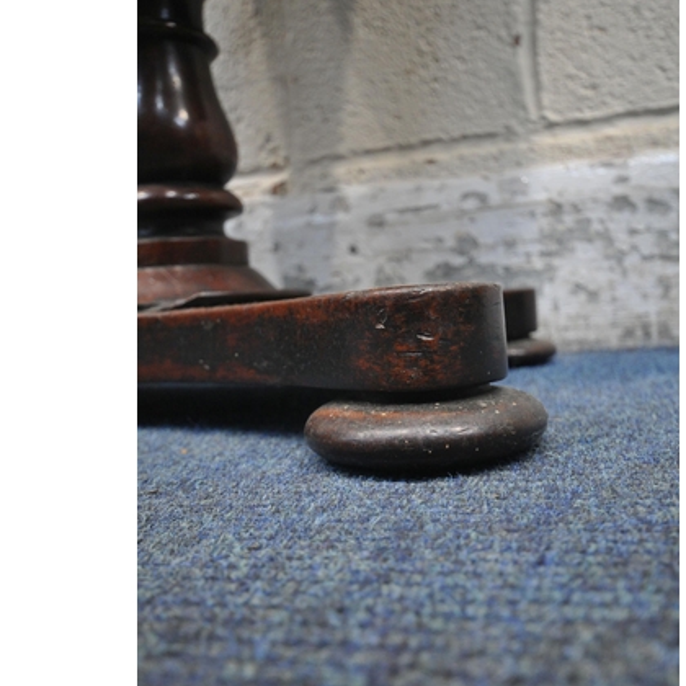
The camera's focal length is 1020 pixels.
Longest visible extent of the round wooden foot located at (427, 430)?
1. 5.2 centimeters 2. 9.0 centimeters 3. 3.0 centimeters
2. 9.0 centimeters
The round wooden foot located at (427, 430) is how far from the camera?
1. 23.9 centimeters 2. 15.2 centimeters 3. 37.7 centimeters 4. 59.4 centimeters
3. 37.7 centimeters
